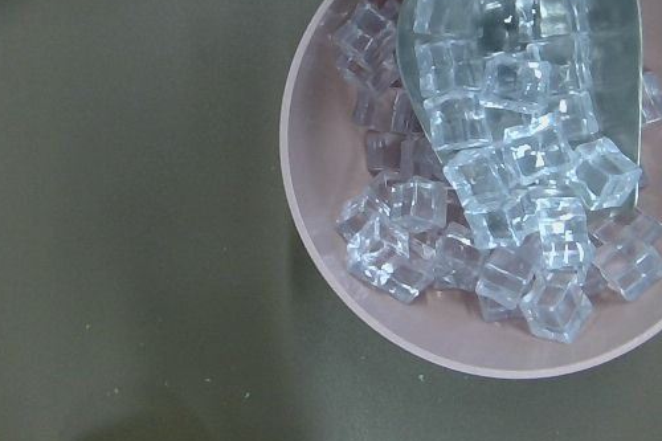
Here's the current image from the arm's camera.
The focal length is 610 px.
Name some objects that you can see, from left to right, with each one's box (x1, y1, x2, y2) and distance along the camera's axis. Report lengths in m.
1. clear plastic ice cube: [391, 176, 448, 233]; 0.294 m
2. clear plastic ice cube: [414, 38, 485, 97]; 0.268 m
3. clear plastic ice cube: [424, 90, 493, 152]; 0.267 m
4. clear plastic ice cube: [434, 222, 485, 291]; 0.290 m
5. clear plastic ice cube: [475, 237, 540, 309]; 0.274 m
6. clear plastic ice cube: [481, 53, 551, 114]; 0.262 m
7. clear plastic ice cube: [503, 114, 576, 184]; 0.264 m
8. clear plastic ice cube: [520, 271, 593, 343]; 0.276 m
9. clear plastic ice cube: [526, 33, 593, 94]; 0.269 m
10. clear plastic ice cube: [535, 197, 594, 270]; 0.265 m
11. clear plastic ice cube: [547, 90, 600, 142]; 0.268 m
12. clear plastic ice cube: [571, 136, 641, 211]; 0.264 m

